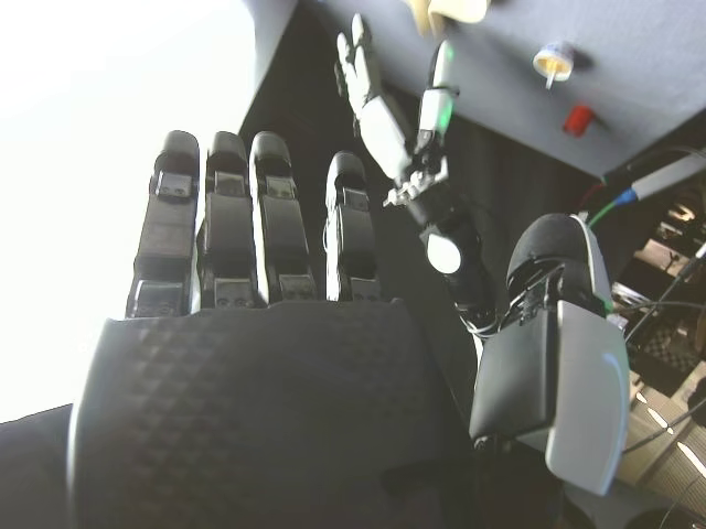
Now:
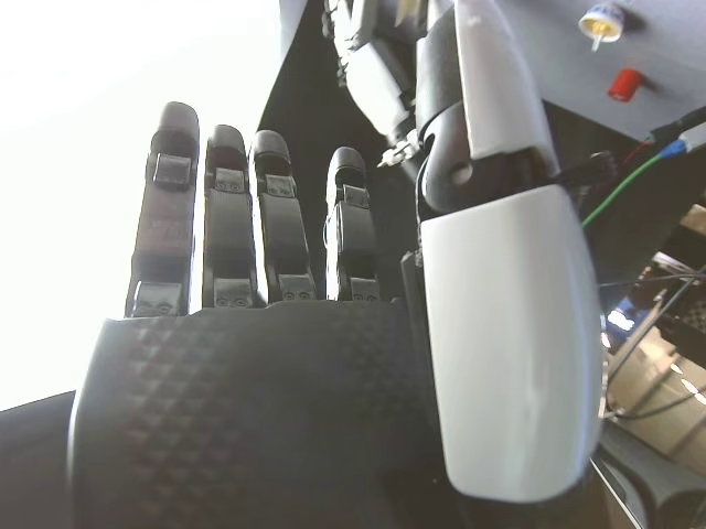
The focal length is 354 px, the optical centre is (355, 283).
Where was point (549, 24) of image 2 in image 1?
[507, 63]
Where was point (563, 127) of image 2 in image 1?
[524, 163]
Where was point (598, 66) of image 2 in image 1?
[552, 104]
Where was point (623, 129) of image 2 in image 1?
[579, 164]
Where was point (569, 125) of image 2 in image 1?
[530, 160]
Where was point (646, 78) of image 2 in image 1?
[596, 115]
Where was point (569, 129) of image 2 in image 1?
[530, 165]
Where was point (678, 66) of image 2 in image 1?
[624, 103]
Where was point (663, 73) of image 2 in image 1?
[611, 109]
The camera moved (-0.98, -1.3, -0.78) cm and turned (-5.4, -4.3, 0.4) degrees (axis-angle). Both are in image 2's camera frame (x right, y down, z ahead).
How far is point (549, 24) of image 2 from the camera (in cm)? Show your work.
In image 1: (507, 63)
Lens distortion: too large to triangulate
Depth by eye: about 41.5 cm
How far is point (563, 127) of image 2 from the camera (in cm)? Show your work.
In image 1: (524, 163)
Lens distortion: too large to triangulate
Depth by eye: about 70.0 cm
